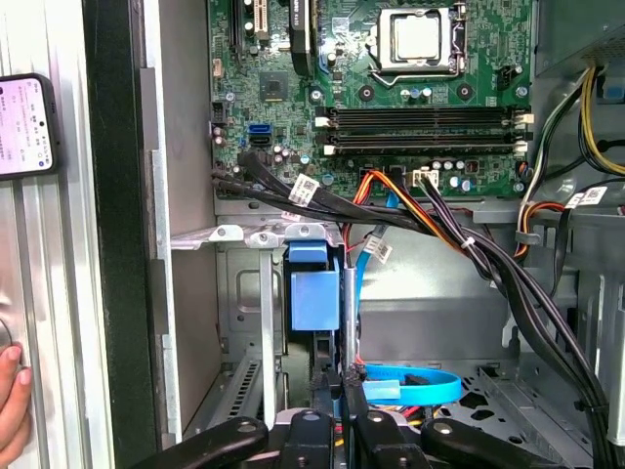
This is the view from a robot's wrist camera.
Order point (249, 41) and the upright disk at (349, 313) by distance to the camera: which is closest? Should be the upright disk at (349, 313).
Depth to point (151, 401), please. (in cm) Estimated at 15.9 cm.
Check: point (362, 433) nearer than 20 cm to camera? yes
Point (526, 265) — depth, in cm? It's roughly 29.2 cm from the lens.
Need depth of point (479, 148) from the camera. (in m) It's roughly 0.285 m from the lens.
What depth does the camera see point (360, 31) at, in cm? I'd estimate 29.2 cm.
